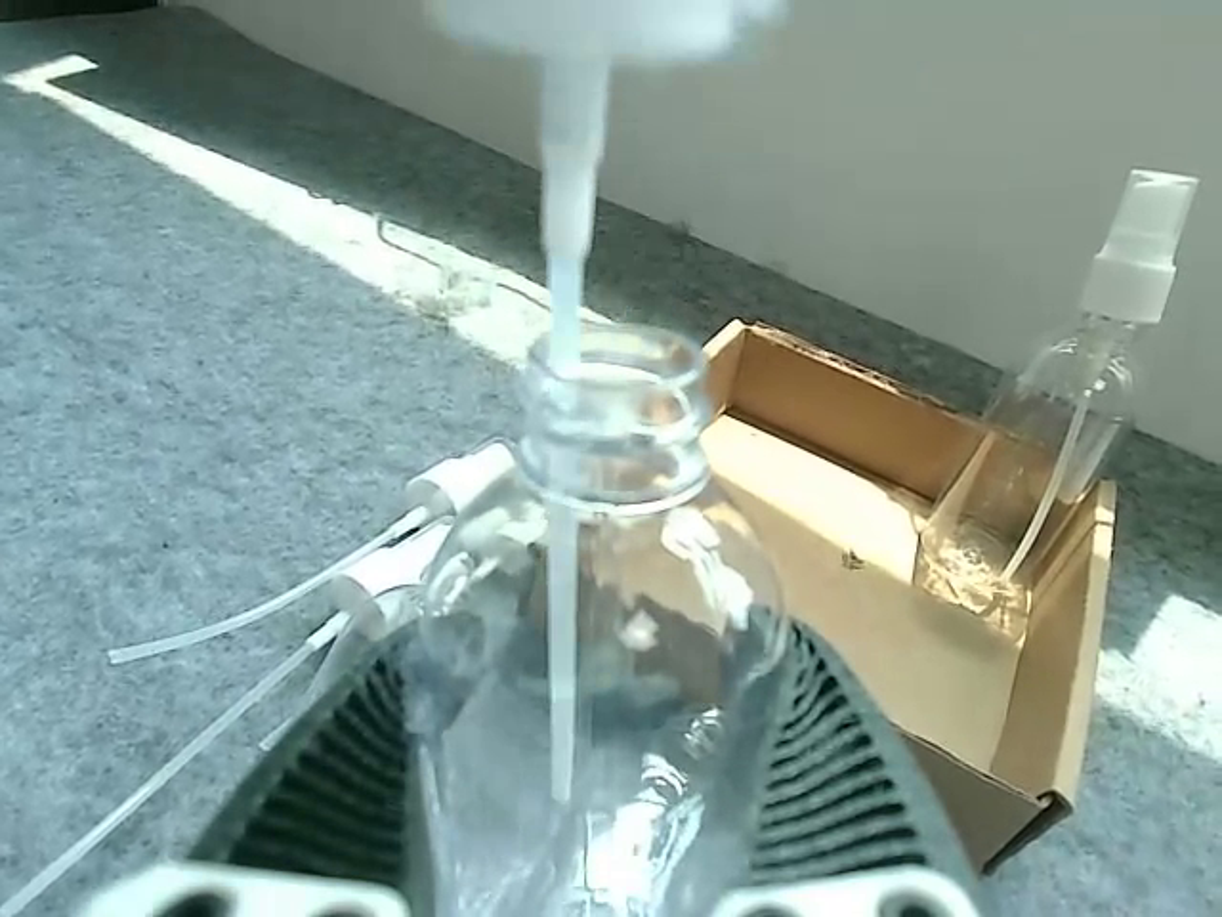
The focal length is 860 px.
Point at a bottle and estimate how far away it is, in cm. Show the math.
Pixel: (1058, 415)
Edge pixels: (961, 604), (1181, 175)
Apparent size = sqrt((1181 - 961)^2 + (604 - 175)^2) = 482 px
Actual size: about 15.1 cm
Distance from the camera = focal length * actual size / apparent size = 860 * 15.1 / 482 = 26.9 cm
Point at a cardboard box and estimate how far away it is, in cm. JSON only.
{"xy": [833, 457], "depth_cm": 35.7}
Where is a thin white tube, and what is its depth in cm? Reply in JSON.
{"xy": [325, 635], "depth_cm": 23.8}
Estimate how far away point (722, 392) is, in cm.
35.9
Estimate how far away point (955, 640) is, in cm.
29.0
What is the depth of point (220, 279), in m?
0.382
